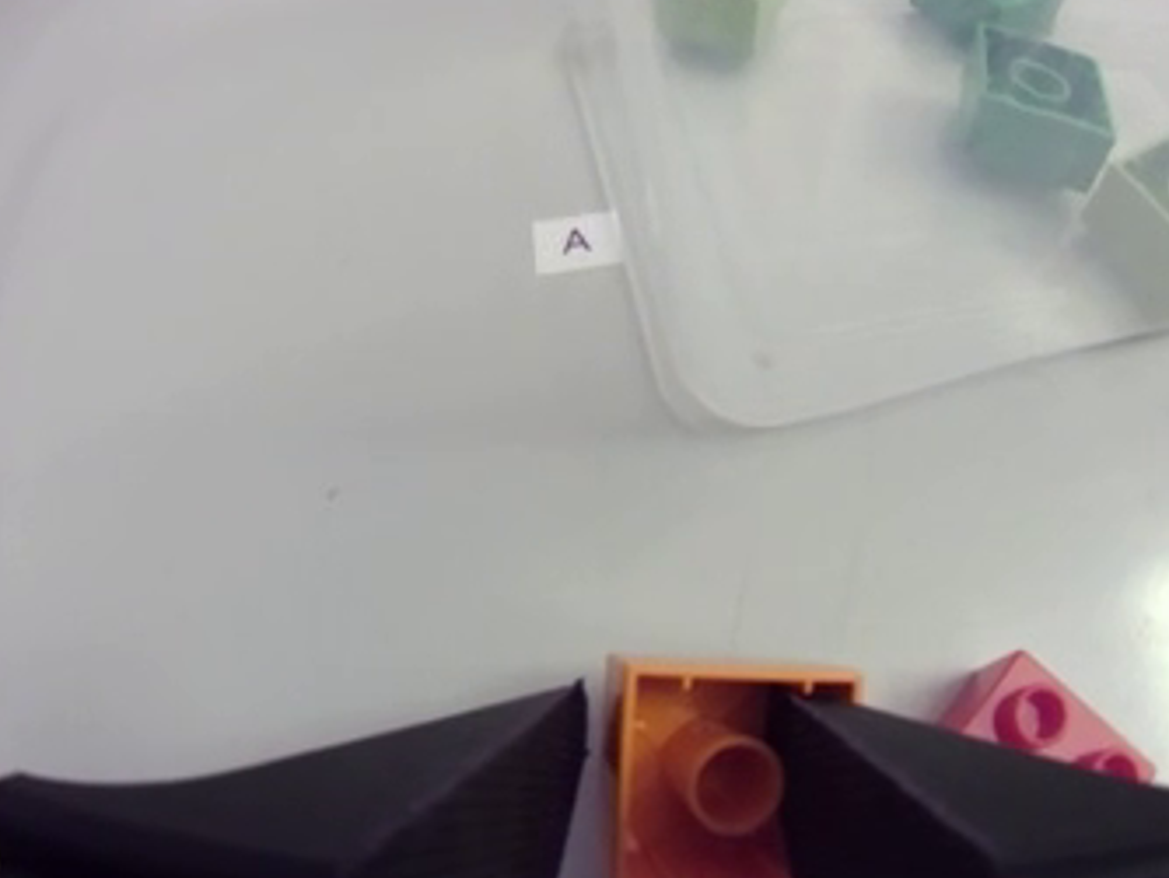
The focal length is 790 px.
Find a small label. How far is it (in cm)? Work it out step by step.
Pixel: (575, 239)
Edges: (534, 248), (618, 238)
Size in pixels = sqrt((618 - 534)^2 + (248 - 238)^2) = 85 px
Actual size ≈ 1.8 cm
Distance = focal length * actual size / size in pixels = 790 * 1.8 / 85 = 16.7 cm
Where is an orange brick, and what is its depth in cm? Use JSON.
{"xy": [715, 795], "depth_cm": 9.5}
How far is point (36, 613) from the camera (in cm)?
13.1
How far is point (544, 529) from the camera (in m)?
0.136
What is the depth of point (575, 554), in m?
0.134
